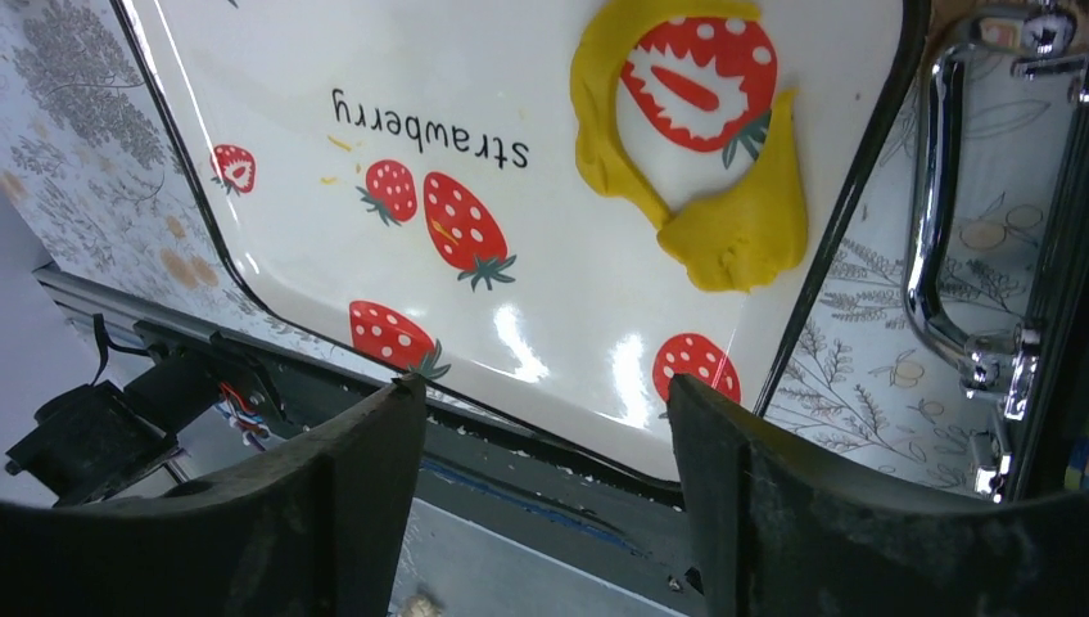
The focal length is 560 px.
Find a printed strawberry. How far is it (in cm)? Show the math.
Pixel: (466, 234)
Edges: (429, 174), (494, 282)
Span in pixels = √((494 − 429)² + (282 − 174)²) = 126 px
Actual span ≈ 6.2 cm
Distance from the camera = focal length × actual span / span in pixels = 560 × 6.2 / 126 = 27.6 cm
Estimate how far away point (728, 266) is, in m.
0.212
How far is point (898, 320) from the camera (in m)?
0.202
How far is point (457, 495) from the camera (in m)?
0.454
